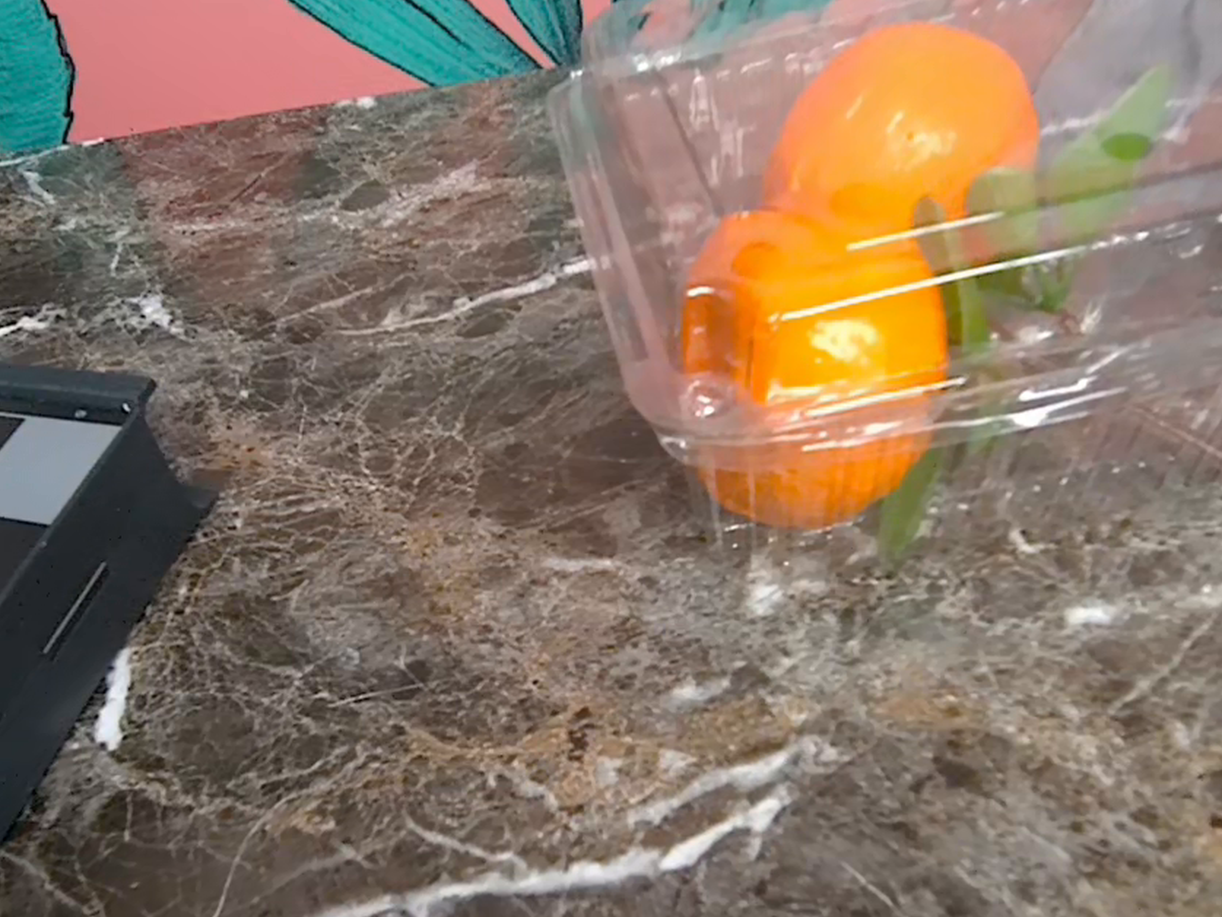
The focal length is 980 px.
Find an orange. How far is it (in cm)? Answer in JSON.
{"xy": [811, 323], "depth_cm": 17.3}
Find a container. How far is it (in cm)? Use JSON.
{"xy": [1044, 262], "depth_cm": 17.3}
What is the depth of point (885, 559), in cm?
20.7
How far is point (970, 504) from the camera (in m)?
0.21
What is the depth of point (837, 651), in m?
0.20
